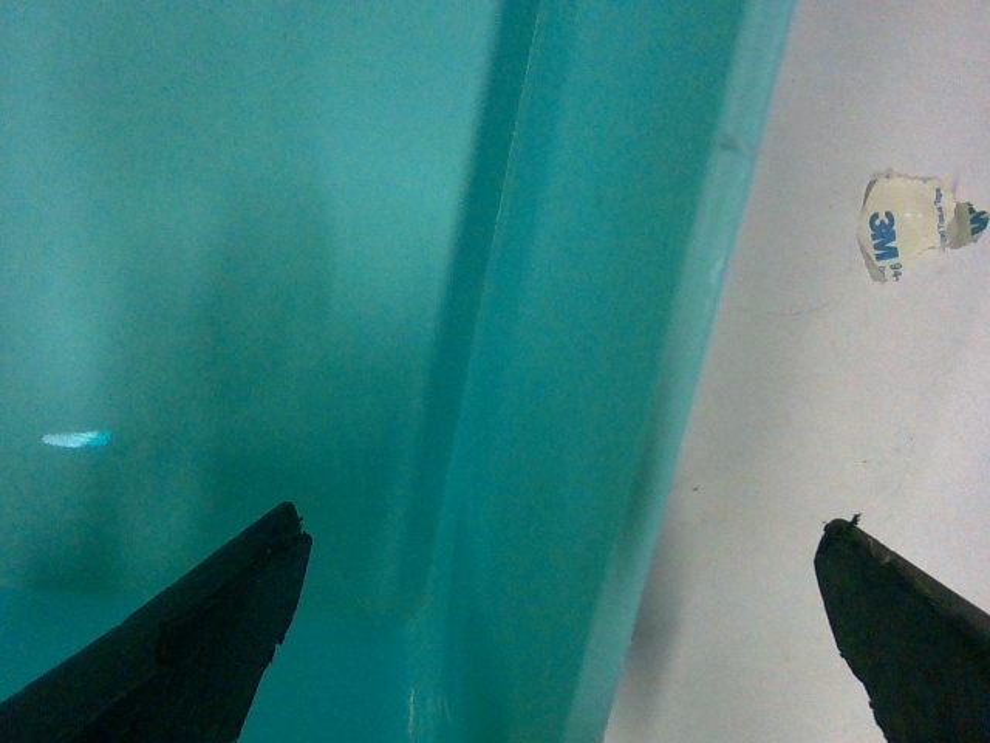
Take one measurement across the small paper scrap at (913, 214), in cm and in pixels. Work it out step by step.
Actual size ≈ 2.7 cm
Endpoints: (859, 242), (953, 194)
Apparent size = √((953 − 859)² + (242 − 194)²) = 106 px
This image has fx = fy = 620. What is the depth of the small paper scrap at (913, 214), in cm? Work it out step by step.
Distance = focal length × actual size ÷ apparent size = 620 × 2.7 ÷ 106 = 15.8 cm
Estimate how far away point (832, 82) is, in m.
0.149
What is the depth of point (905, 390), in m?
0.166
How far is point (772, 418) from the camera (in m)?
0.162
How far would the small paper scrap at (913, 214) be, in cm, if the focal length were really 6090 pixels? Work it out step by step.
Distance = focal length × actual size ÷ apparent size = 6090 × 2.7 ÷ 106 = 155.1 cm
